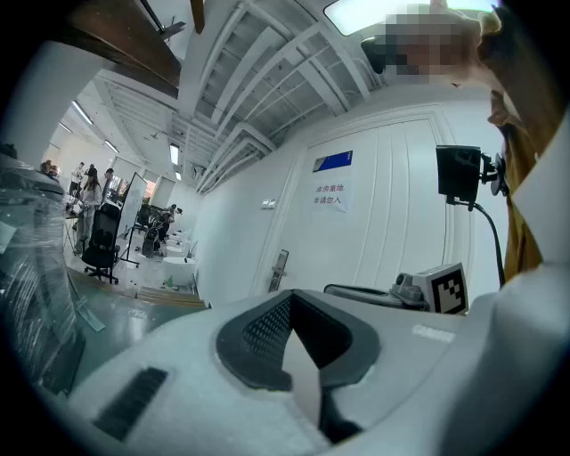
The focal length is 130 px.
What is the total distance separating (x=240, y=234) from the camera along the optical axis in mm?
1424

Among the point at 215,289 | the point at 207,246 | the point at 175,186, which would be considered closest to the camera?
the point at 215,289

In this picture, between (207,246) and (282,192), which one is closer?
(282,192)

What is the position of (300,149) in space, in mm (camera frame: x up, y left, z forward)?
(711, -120, 1114)

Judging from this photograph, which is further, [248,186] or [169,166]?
[169,166]

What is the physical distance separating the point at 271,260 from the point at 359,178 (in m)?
0.769

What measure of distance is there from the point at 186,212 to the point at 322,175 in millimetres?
5317

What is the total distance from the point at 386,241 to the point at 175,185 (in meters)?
6.063

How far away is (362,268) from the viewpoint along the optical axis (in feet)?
1.708

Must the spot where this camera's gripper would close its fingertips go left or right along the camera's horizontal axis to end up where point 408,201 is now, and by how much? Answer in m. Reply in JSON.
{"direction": "right", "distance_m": 0.508}

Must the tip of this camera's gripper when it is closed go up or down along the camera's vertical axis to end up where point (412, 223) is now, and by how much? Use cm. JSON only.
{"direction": "up", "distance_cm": 7.1}

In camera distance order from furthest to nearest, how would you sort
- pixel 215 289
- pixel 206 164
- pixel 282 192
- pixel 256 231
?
pixel 206 164
pixel 215 289
pixel 256 231
pixel 282 192

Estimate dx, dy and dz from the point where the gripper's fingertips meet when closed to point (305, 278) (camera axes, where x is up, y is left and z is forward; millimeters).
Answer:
(-227, -89, 598)

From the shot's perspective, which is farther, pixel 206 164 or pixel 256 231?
pixel 206 164

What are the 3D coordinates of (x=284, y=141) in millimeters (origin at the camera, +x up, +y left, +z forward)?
(1042, 33, 1457)

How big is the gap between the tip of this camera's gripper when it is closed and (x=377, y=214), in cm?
60.1

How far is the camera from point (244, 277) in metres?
1.121

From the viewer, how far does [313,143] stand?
3.391ft

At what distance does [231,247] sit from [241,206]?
0.539 m

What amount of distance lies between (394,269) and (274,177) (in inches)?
47.84

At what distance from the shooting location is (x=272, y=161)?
58.57 inches

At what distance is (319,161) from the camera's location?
3.010 ft

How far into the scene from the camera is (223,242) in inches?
69.74

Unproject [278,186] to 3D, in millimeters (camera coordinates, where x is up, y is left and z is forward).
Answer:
(374, 82, 1193)

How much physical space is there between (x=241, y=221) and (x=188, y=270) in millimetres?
1862

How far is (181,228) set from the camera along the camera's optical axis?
421.3cm

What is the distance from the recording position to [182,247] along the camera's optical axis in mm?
3119
